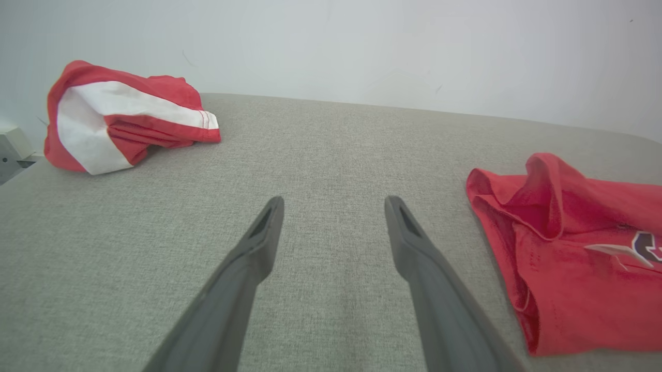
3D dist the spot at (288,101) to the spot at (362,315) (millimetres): 357
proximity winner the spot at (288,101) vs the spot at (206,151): spot at (206,151)
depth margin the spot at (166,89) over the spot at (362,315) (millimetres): 118
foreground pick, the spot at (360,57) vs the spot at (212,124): spot at (212,124)
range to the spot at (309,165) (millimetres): 259
